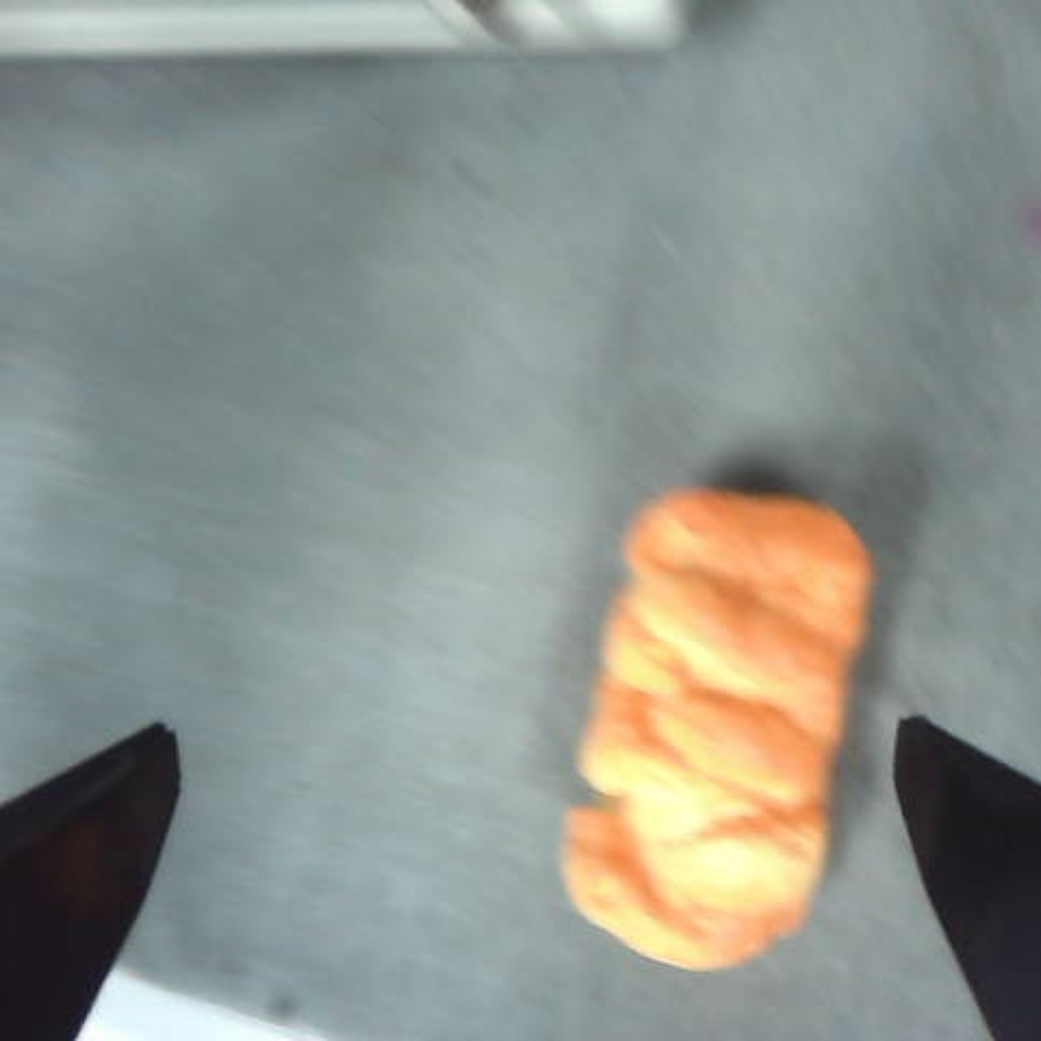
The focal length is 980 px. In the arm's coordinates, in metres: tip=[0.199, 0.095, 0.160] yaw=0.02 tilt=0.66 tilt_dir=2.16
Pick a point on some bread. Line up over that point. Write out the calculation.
Bread: pixel (718, 727)
Spot straight below the gripper: (713, 726)
Error right in the image ~ 0.001 m
Error up in the image ~ -0.001 m
Image right, in the arm's axes = (cos(yaw), sin(yaw)) = (cos(0.02), sin(0.02)) = (1.000, 0.020)
Image up, in the arm's axes = (-sin(yaw), cos(yaw)) = (-0.020, 1.000)
Move = error right * image right + error up * image up = 0.001 * (1.000, 0.020) + (-0.001) * (-0.020, 1.000) = (0.001, -0.001) m
New position = tip + move = (0.199, 0.095) + (0.001, -0.001) = (0.200, 0.094) m
Distance to move = sqrt(0.001**2 + (-0.001)**2) = 0.001 m
Lined up already (within 0.02 m)? 0.001 < 0.02, so yes
